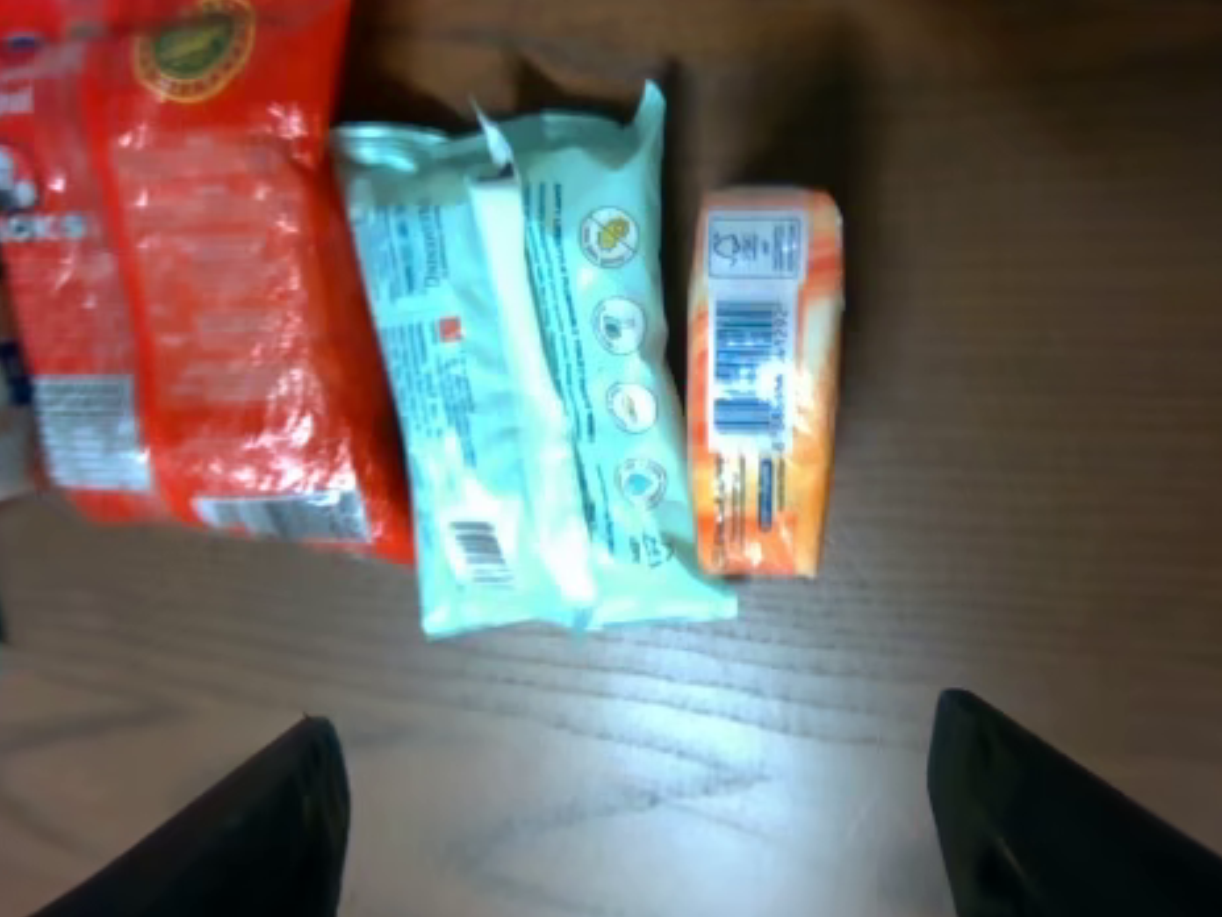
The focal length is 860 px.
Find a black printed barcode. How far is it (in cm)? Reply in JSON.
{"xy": [749, 322], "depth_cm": 15.7}
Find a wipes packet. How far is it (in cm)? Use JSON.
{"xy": [504, 217], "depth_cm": 18.7}
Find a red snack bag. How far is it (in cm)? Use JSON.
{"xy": [140, 98], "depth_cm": 18.7}
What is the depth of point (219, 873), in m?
0.068
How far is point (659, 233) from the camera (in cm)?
20.7
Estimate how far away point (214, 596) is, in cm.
26.7
